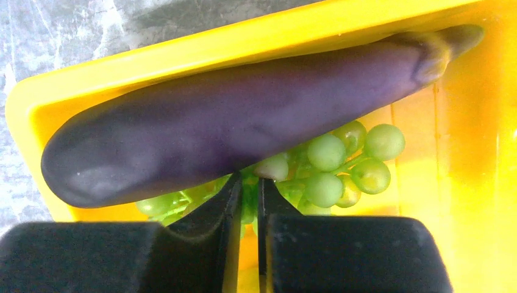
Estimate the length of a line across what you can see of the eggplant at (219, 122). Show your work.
Actual size ≈ 19.2 cm
Endpoints: (42, 172), (459, 55)
Size in the image = √((459 - 42)² + (172 - 55)²) = 433 px
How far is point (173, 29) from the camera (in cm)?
15.3
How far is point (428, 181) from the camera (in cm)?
16.6
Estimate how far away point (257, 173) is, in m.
0.134
